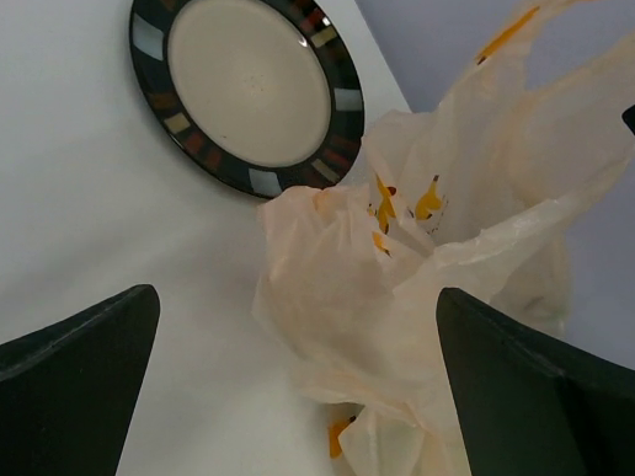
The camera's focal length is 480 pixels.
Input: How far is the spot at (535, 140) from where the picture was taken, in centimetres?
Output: 29.3 cm
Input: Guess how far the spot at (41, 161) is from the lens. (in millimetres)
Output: 305 mm
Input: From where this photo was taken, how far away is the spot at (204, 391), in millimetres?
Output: 334 mm
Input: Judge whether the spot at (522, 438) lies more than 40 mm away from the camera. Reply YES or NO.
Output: YES
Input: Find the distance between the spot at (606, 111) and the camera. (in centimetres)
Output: 26.2 cm
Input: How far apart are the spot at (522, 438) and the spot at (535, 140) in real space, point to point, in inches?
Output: 9.6 in
